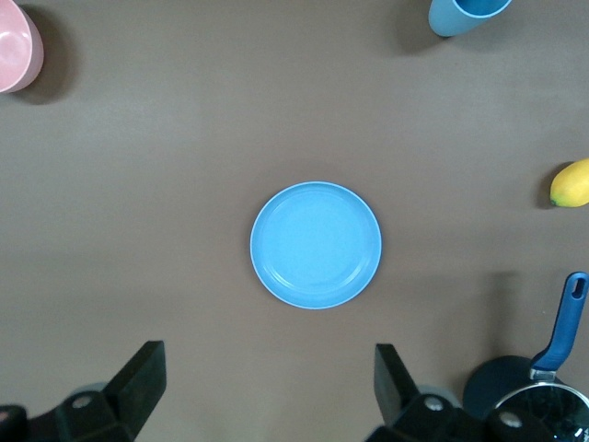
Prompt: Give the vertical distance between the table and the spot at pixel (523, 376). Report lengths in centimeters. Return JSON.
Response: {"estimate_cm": 6.5}

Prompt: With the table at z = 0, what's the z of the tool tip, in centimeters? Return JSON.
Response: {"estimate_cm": 39.8}

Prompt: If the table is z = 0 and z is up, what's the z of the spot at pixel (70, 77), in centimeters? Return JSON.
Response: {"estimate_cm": 0.0}

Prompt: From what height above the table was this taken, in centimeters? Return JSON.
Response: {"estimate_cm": 54.9}

